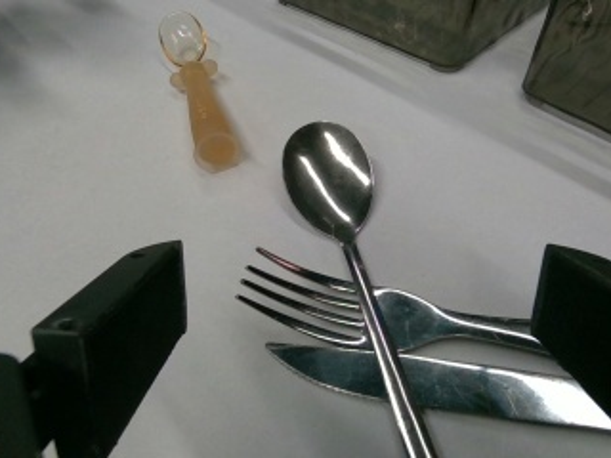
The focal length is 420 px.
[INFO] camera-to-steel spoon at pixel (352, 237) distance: 16 cm
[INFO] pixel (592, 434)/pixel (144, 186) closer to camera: Pixel (592, 434)
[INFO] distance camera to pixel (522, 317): 13 cm
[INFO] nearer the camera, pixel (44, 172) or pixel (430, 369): Pixel (430, 369)
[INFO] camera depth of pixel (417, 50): 22 cm
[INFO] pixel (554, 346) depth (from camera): 8 cm
